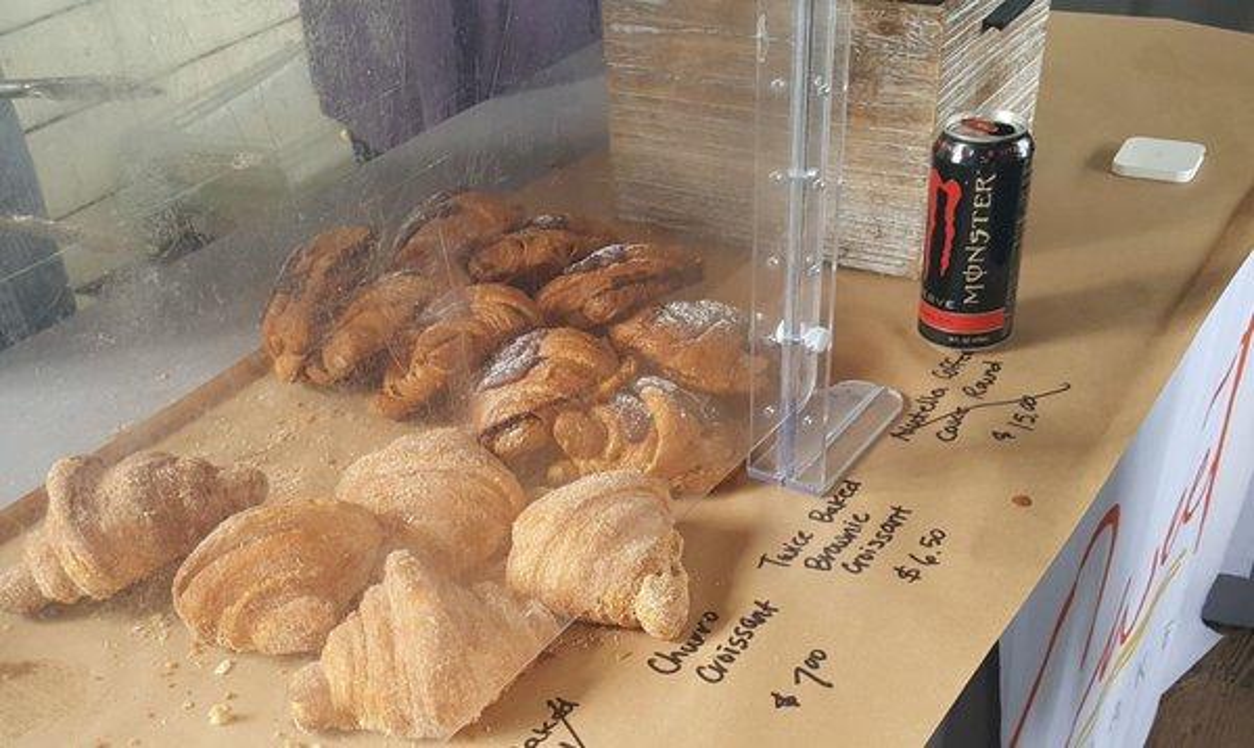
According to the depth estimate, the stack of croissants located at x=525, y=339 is 44.3 inches from the camera.
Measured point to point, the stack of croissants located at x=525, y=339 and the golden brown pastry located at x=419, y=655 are 8.4 inches apart.
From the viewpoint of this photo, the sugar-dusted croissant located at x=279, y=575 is 39.9 inches away.
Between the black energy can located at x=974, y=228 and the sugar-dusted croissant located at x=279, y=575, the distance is 20.8 inches.
